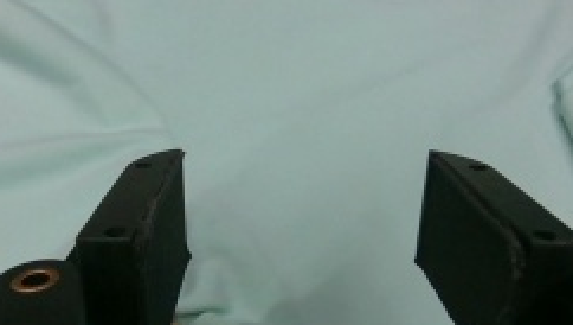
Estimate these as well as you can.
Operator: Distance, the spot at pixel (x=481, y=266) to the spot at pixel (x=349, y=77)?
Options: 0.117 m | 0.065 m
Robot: 0.117 m
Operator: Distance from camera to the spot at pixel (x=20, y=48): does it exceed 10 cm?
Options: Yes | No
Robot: Yes
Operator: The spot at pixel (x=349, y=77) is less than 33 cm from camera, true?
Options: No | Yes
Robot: Yes
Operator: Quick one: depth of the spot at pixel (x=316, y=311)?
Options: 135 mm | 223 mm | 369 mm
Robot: 135 mm
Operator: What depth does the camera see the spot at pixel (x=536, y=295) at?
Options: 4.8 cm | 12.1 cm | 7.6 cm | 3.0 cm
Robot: 7.6 cm
